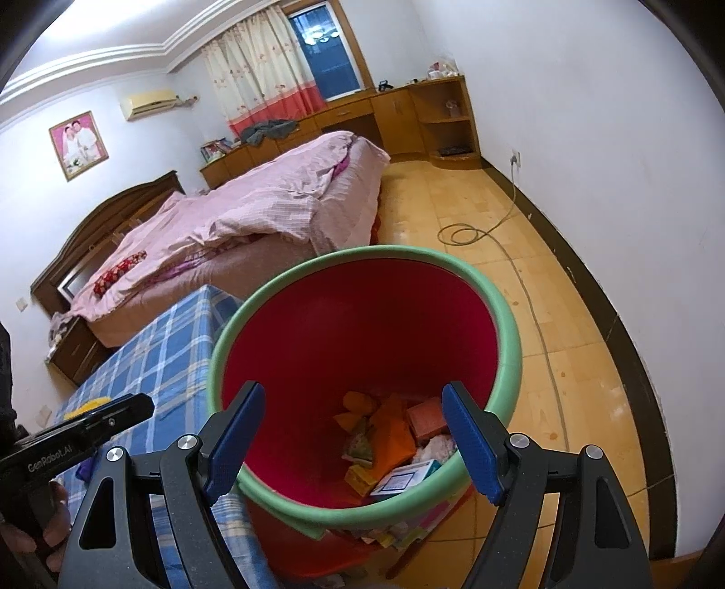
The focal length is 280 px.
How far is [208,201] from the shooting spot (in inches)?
66.48

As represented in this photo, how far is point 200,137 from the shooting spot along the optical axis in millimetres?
2845

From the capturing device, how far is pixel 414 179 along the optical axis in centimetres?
208.0

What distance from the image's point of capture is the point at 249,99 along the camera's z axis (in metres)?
2.51

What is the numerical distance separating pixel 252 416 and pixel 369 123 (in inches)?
122.34

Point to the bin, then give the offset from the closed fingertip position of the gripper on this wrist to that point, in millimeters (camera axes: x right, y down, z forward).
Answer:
(363, 326), offset (7, -18, 192)

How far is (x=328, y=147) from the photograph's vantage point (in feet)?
4.54

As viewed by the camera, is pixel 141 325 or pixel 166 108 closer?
pixel 141 325

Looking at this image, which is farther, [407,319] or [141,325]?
[141,325]

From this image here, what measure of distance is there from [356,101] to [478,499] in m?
3.11

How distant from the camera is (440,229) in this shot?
4.559 feet

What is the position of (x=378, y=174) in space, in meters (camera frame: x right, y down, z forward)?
(0.166, -1.002, 1.892)

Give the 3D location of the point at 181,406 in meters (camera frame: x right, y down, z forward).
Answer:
(-0.176, 0.097, 0.232)

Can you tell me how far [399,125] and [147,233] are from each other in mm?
2483

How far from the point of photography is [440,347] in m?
0.30

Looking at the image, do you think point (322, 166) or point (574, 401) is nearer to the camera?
point (574, 401)

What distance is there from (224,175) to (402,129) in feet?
7.17

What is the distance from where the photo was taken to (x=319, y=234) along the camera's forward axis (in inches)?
29.89
